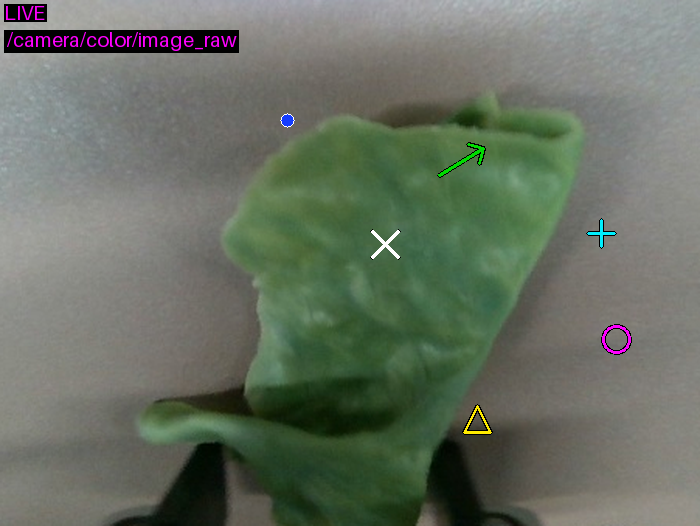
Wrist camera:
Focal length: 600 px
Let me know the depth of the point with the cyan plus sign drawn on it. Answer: About 0.123 m.
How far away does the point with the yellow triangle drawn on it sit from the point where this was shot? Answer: It's 0.142 m away.
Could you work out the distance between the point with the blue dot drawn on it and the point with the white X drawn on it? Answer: Best guess: 0.036 m.
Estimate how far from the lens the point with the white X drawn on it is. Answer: 0.108 m from the camera.
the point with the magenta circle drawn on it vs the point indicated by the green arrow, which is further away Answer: Probably the point with the magenta circle drawn on it.
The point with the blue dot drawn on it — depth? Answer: Close to 0.124 m.
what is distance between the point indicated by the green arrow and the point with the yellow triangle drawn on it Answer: Looks like 0.070 m.
